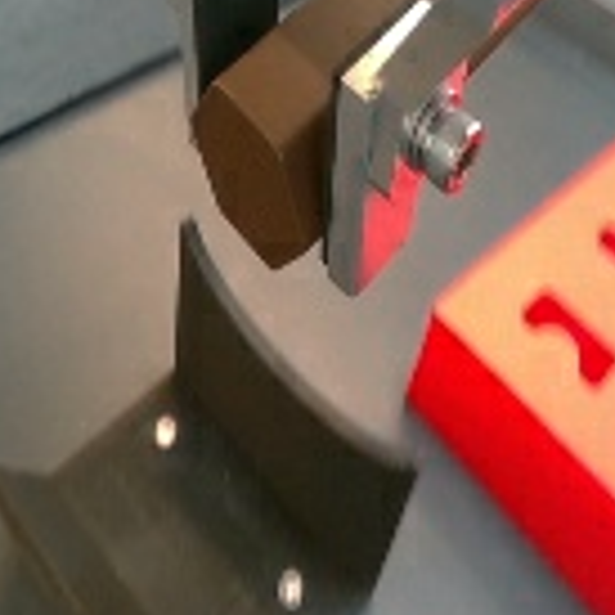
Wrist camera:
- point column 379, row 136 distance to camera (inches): 4.6
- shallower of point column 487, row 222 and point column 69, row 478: point column 69, row 478
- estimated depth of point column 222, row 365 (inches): 11.8
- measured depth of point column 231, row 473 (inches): 12.0
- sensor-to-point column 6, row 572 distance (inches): 10.6
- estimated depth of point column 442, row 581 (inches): 12.0
